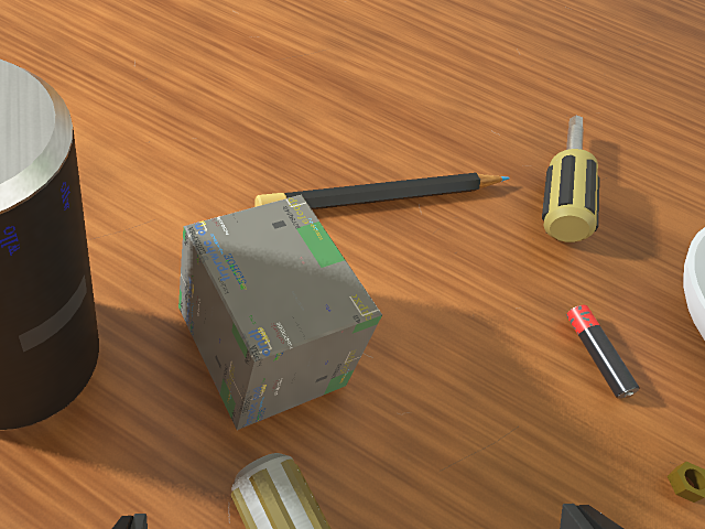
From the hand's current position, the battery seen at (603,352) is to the right.
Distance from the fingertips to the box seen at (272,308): 106 millimeters.
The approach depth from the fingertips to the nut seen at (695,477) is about 125 millimeters.
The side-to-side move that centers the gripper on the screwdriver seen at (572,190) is 145 millimeters right.
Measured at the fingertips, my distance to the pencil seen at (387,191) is 234 millimeters.
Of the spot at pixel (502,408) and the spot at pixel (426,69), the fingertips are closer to the spot at pixel (502,408).
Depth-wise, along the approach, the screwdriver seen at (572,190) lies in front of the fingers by 221 millimeters.
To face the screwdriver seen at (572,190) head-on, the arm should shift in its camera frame up.
